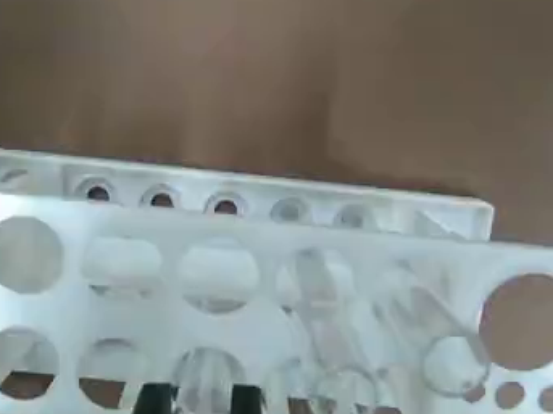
Q: the depth at the point at (191,81)? (in millimeters) Reply in plain English.
A: Measured from the camera, the point at (191,81) is 261 millimeters away.
Q: Say the depth of the point at (284,376). (in millimeters) Reply in plain English.
A: The range from the camera to the point at (284,376) is 179 millimeters.
Q: What depth would a depth sensor at the camera report for the point at (486,33)? (in millimeters) Reply in plain English.
A: The range from the camera to the point at (486,33) is 265 millimeters.
Q: quick check: the point at (212,142) or the point at (399,318) closer to cam? Reply in plain English.
A: When the point at (212,142) and the point at (399,318) are compared by distance to the camera, the closer is the point at (399,318).
Q: Depth to the point at (418,409), please. (in millimeters) Reply in plain English.
A: In camera coordinates, the point at (418,409) has a depth of 189 millimeters.
